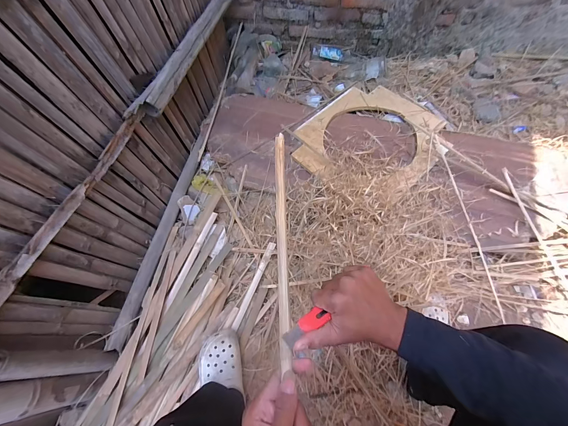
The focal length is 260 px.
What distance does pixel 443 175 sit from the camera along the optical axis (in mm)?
817

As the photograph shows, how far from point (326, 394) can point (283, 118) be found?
2.963ft

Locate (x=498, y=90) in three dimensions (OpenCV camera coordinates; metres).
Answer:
(0.836, -0.476, 0.994)

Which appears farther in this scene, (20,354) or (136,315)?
(136,315)

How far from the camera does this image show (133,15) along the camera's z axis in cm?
67.0

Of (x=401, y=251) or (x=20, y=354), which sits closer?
(x=20, y=354)

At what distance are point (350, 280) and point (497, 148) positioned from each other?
32.96 inches

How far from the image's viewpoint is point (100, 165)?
2.020 feet

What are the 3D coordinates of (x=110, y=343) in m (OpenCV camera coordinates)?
(-0.454, 0.340, 0.668)

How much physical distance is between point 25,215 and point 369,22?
1.31 m

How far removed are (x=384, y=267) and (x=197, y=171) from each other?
0.75 metres

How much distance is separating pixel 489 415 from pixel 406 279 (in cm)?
38.2

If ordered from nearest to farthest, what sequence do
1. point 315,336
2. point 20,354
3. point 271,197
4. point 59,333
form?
point 315,336 < point 20,354 < point 59,333 < point 271,197

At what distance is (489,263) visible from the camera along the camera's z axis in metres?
0.72

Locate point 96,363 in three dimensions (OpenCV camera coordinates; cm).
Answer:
(-46.0, 36.8, 62.6)

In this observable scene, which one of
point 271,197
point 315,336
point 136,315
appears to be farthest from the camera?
point 271,197

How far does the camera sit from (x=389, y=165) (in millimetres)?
846

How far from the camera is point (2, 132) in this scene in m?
0.45

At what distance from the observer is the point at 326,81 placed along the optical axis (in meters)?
1.13

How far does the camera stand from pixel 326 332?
0.978 feet

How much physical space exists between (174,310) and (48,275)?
299 mm

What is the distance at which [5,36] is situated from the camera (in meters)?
0.44

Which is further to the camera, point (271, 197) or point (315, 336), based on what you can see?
point (271, 197)
